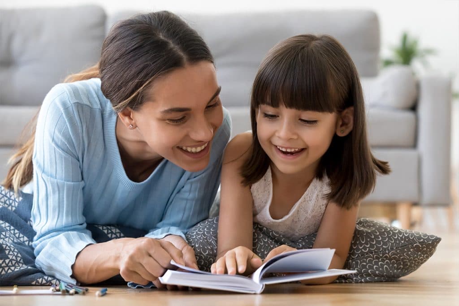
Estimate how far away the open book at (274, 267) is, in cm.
151.1
